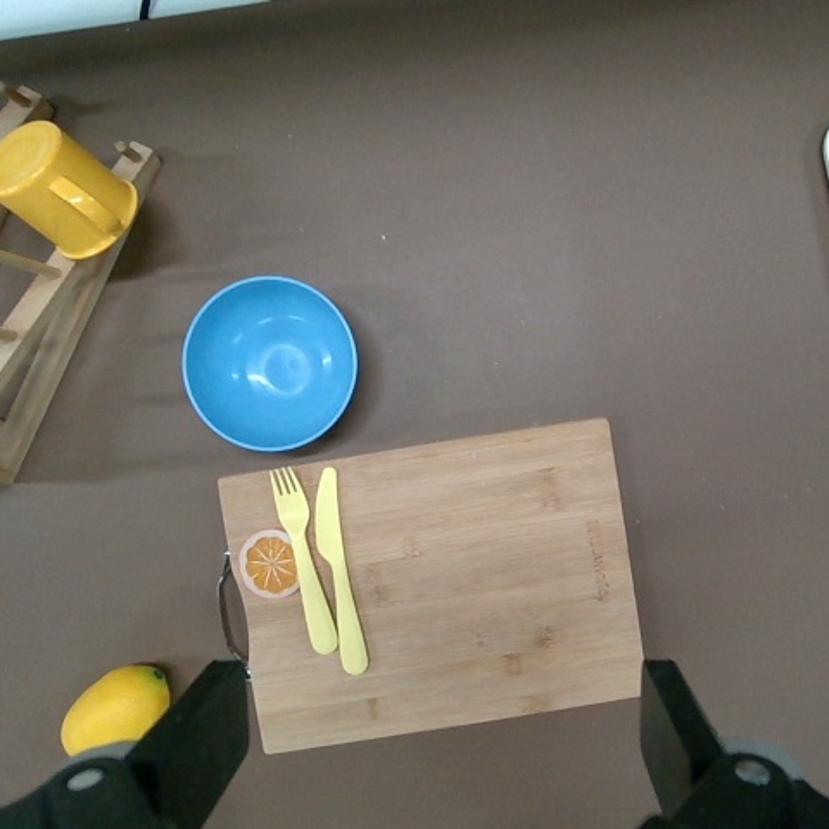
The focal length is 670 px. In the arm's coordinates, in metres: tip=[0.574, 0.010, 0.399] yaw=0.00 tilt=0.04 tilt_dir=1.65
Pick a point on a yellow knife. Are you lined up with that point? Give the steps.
Yellow knife: pixel (330, 536)
Spot straight below the gripper: (477, 472)
Offset right in the image ≈ -0.122 m
Offset up in the image ≈ -0.049 m
Image right, in the arm's axes = (cos(yaw), sin(yaw)) = (cos(0.00), sin(0.00)) = (1.000, 0.000)
Image up, in the arm's axes = (-sin(yaw), cos(yaw)) = (0.000, 1.000)
Move = offset right × image right + offset up × image up = -0.122 × (1.000, 0.000) + (-0.049) × (0.000, 1.000) = (-0.122, -0.049) m
Goal = tip + move = (0.574, 0.010) + (-0.122, -0.049) = (0.452, -0.039) m
Distance to move = √((-0.122)² + (-0.049)²) = 0.131 m
Lined up (within 0.02 m)? 0.131 ≥ 0.02, so no
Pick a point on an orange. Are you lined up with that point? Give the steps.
Orange: pixel (268, 565)
Spot straight below the gripper: (477, 472)
Offset right in the image ≈ -0.175 m
Offset up in the image ≈ -0.073 m
Image right, in the arm's axes = (cos(yaw), sin(yaw)) = (cos(0.00), sin(0.00)) = (1.000, 0.000)
Image up, in the arm's axes = (-sin(yaw), cos(yaw)) = (0.000, 1.000)
Move = offset right × image right + offset up × image up = -0.175 × (1.000, 0.000) + (-0.073) × (0.000, 1.000) = (-0.175, -0.073) m
Goal = tip + move = (0.574, 0.010) + (-0.175, -0.073) = (0.399, -0.063) m
Distance to move = √((-0.175)² + (-0.073)²) = 0.190 m
Lined up (within 0.02 m)? 0.190 ≥ 0.02, so no
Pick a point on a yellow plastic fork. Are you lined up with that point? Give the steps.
Yellow plastic fork: pixel (292, 505)
Spot straight below the gripper: (477, 472)
Offset right in the image ≈ -0.152 m
Offset up in the image ≈ -0.023 m
Image right, in the arm's axes = (cos(yaw), sin(yaw)) = (cos(0.00), sin(0.00)) = (1.000, 0.000)
Image up, in the arm's axes = (-sin(yaw), cos(yaw)) = (0.000, 1.000)
Move = offset right × image right + offset up × image up = -0.152 × (1.000, 0.000) + (-0.023) × (0.000, 1.000) = (-0.152, -0.023) m
Goal = tip + move = (0.574, 0.010) + (-0.152, -0.023) = (0.422, -0.013) m
Distance to move = √((-0.152)² + (-0.023)²) = 0.154 m
Lined up (within 0.02 m)? 0.154 ≥ 0.02, so no
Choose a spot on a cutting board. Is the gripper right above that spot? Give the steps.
Cutting board: pixel (487, 543)
Spot straight below the gripper: (477, 472)
Offset right in the image ≈ 0.007 m
Offset up in the image ≈ -0.059 m
Image right, in the arm's axes = (cos(yaw), sin(yaw)) = (cos(0.00), sin(0.00)) = (1.000, 0.000)
Image up, in the arm's axes = (-sin(yaw), cos(yaw)) = (0.000, 1.000)
Move = offset right × image right + offset up × image up = 0.007 × (1.000, 0.000) + (-0.059) × (0.000, 1.000) = (0.007, -0.059) m
Goal = tip + move = (0.574, 0.010) + (0.007, -0.059) = (0.581, -0.049) m
Distance to move = √(0.007² + (-0.059)²) = 0.059 m
Lined up (within 0.02 m)? 0.059 ≥ 0.02, so no
